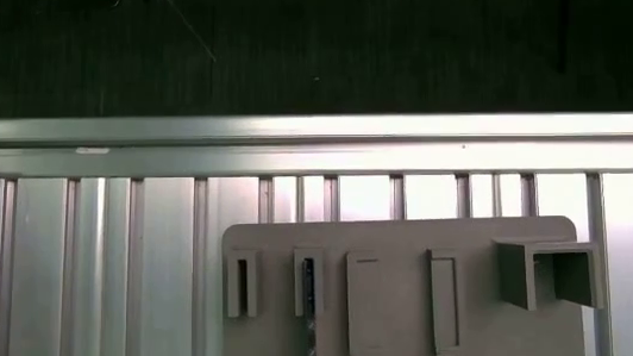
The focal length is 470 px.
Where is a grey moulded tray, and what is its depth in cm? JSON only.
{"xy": [457, 305], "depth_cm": 26.0}
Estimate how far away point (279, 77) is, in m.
1.107
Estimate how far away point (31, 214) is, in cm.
28.3
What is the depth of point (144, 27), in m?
1.127
